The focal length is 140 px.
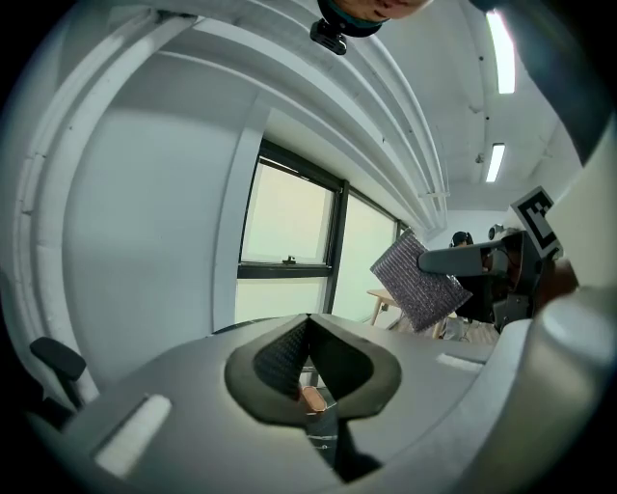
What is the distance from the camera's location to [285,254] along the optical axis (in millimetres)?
1133

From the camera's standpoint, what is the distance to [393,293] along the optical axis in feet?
0.60

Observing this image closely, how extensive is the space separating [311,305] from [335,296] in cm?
30.3

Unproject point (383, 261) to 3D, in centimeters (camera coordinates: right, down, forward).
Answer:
(11.5, 2.8, 20.1)

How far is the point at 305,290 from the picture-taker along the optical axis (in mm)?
1230

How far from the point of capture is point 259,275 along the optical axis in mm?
945

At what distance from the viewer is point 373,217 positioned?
182.9 centimetres

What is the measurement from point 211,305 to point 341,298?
1.34m

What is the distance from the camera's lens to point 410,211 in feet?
6.57

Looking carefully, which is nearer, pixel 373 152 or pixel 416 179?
pixel 373 152

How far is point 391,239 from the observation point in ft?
7.44

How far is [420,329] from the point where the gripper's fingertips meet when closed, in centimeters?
16.7

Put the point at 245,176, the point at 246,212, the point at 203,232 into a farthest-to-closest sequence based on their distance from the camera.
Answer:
the point at 246,212, the point at 245,176, the point at 203,232

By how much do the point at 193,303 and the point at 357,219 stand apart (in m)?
1.61

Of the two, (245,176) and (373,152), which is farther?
(373,152)

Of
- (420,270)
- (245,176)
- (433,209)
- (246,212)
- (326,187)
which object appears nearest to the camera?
(420,270)

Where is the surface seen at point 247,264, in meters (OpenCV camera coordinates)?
(-0.381, 0.139, 0.891)

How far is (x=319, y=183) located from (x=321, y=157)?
0.726 ft

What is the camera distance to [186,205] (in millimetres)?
445

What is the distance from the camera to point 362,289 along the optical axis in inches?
70.89

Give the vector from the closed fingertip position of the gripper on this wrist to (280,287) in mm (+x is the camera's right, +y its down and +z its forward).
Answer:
(-212, 284, 973)

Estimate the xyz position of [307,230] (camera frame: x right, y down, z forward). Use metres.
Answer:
(0.005, -0.113, 1.227)

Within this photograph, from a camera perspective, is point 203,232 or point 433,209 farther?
point 433,209

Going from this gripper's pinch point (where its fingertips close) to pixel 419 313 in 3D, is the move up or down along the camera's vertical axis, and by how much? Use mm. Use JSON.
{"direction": "down", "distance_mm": 39}

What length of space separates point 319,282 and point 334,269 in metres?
0.18

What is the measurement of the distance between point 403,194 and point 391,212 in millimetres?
389

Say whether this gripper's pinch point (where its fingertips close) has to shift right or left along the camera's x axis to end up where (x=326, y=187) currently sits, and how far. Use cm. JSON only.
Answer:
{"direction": "right", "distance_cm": 16.9}
